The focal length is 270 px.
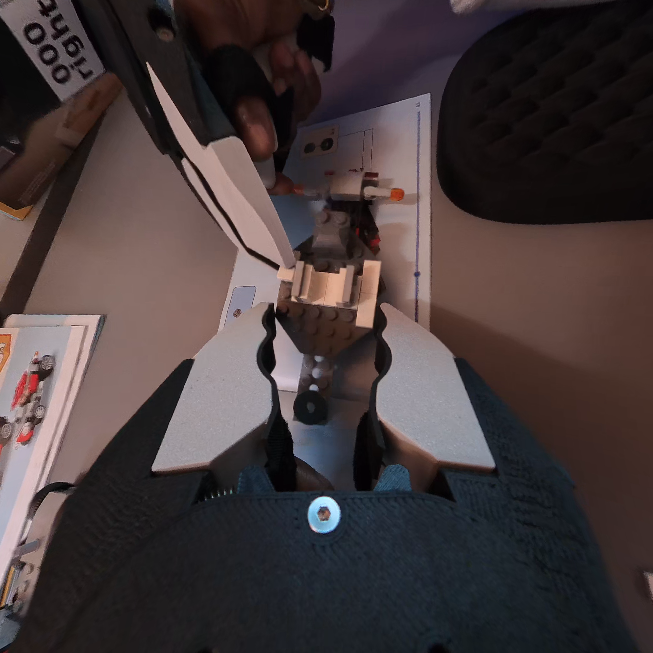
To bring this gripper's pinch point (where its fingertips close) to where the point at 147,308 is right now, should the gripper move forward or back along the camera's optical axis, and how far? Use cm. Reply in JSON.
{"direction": "forward", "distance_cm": 6.3}

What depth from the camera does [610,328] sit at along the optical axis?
0.372 feet

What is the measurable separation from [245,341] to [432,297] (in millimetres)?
95

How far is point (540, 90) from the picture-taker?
0.132 meters

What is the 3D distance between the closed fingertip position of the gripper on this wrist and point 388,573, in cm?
11.2

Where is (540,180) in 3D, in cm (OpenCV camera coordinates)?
(9.5, -6.5, 12.2)

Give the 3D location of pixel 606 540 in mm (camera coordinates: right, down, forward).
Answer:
(99, 76, 97)

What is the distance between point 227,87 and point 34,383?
26.6 centimetres

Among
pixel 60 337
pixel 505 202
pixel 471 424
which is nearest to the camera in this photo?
pixel 471 424

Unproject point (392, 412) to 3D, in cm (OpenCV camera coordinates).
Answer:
(1.8, 2.3, 7.3)

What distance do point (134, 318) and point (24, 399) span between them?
0.115 meters

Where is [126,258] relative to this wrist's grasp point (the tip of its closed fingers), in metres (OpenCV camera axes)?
(-0.168, -0.047, 0.088)

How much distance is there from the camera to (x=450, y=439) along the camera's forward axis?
66 mm

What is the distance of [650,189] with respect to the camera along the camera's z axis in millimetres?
111

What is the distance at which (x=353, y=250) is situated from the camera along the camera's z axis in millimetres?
133

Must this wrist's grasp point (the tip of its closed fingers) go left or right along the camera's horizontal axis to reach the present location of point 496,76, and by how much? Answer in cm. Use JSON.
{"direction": "right", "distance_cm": 8.9}

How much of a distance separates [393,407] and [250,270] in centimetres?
14.3

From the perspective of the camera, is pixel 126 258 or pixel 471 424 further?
pixel 126 258

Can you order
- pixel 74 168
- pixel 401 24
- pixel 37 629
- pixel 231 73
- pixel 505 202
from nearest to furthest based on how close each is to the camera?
pixel 37 629, pixel 231 73, pixel 505 202, pixel 401 24, pixel 74 168

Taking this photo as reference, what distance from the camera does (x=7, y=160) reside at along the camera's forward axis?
0.285 metres

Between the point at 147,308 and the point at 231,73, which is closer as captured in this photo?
the point at 231,73

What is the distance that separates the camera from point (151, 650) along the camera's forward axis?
3.6 cm

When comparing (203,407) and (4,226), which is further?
(4,226)

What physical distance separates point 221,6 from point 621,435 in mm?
227

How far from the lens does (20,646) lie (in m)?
0.040

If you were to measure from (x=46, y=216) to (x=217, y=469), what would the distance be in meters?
0.396

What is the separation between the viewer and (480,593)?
0.133 feet
